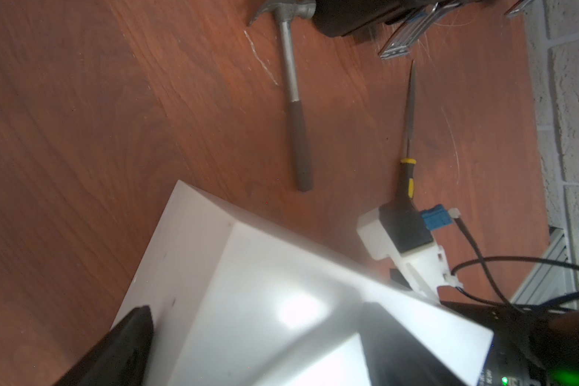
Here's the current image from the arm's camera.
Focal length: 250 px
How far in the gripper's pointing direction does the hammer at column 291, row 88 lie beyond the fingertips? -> 18.0 cm
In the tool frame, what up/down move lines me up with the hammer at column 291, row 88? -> Up 4.5 cm
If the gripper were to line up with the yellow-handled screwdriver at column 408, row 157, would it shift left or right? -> Right
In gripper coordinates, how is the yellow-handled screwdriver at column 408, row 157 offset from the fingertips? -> Right 18.9 cm, down 4.2 cm and forward 22.3 cm
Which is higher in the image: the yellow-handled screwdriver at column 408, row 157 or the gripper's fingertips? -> The yellow-handled screwdriver at column 408, row 157
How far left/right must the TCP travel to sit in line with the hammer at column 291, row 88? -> Right 3.2 cm
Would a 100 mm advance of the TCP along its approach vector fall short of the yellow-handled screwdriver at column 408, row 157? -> Yes
